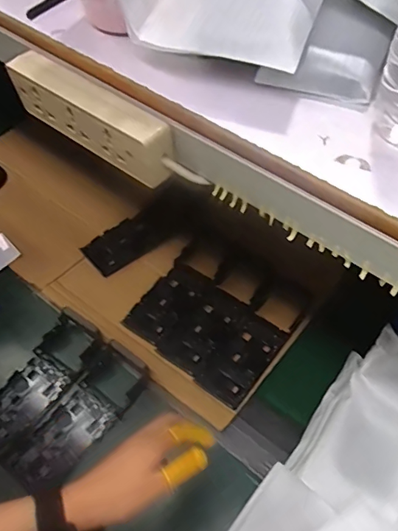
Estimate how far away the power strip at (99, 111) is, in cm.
41.3
